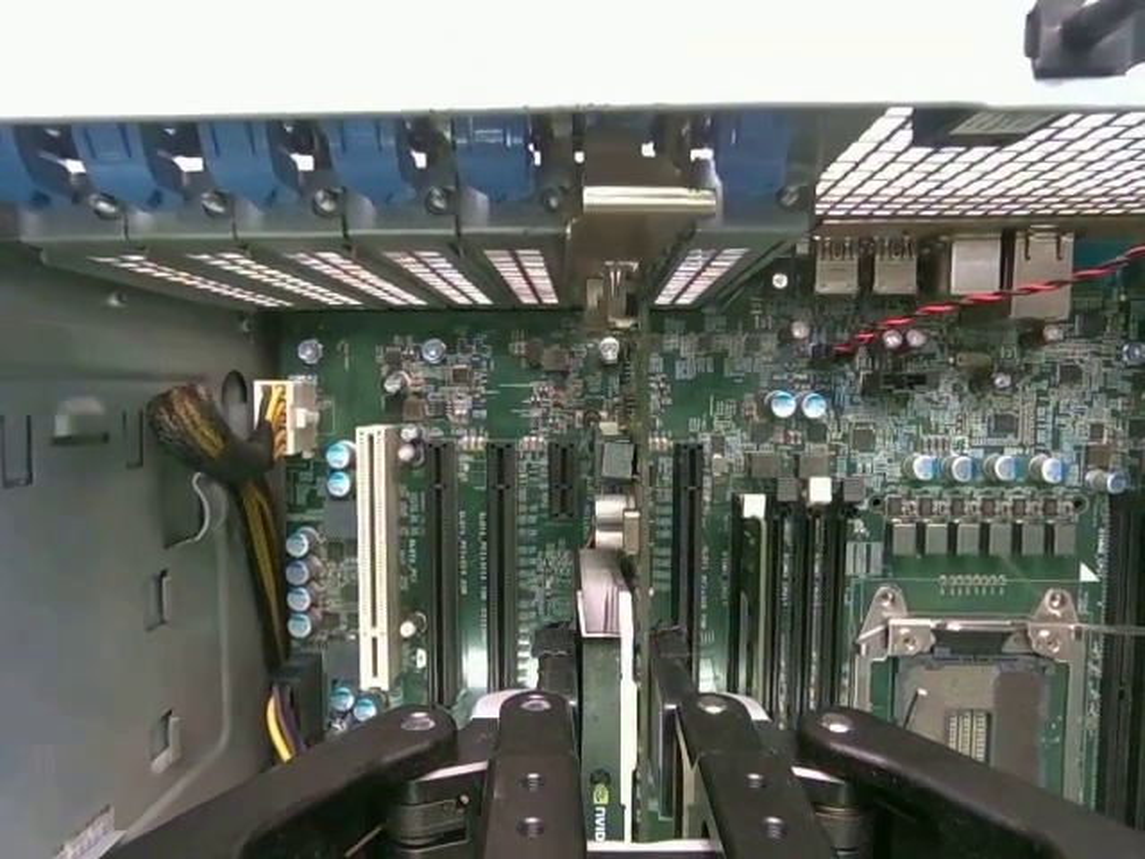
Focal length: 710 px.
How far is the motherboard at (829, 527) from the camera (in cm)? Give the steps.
True span: about 27.6 cm
Opposite edges: (289, 516), (1124, 534)
Span in the image = sqrt((1124 - 289)^2 + (534 - 516)^2) = 835 px
Depth = focal length * true span / span in the image = 710 * 27.6 / 835 = 23.5 cm
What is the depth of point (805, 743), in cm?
9.8
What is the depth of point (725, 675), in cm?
23.5
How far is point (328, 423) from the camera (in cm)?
23.6
